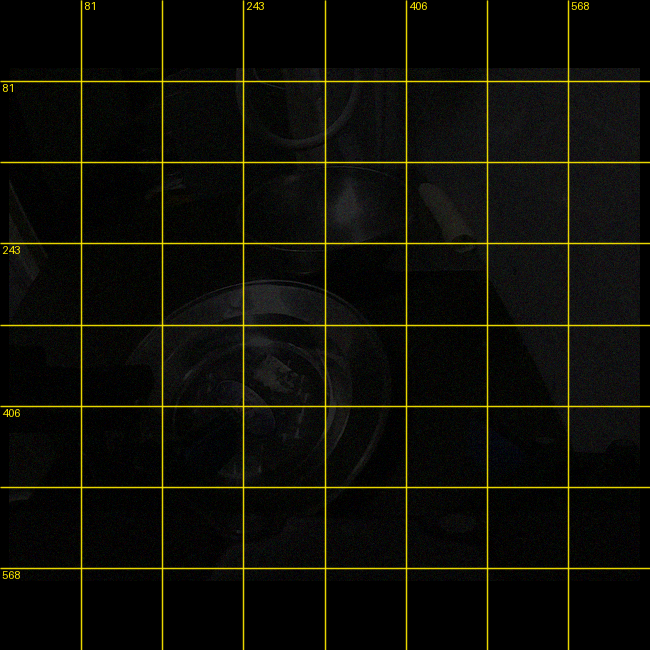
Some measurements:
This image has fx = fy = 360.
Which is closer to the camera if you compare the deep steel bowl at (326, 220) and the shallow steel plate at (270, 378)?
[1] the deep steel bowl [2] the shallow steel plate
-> [2] the shallow steel plate
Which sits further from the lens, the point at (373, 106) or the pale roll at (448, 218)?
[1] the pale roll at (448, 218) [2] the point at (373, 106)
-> [2] the point at (373, 106)
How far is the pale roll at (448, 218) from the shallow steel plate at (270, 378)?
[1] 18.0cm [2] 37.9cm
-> [1] 18.0cm
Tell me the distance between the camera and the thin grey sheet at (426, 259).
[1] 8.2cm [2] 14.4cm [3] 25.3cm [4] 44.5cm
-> [3] 25.3cm
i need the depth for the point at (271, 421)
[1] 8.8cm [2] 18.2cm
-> [2] 18.2cm
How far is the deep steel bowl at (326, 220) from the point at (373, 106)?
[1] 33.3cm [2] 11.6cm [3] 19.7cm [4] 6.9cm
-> [1] 33.3cm
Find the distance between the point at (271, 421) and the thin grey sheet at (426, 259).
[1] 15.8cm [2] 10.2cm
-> [1] 15.8cm
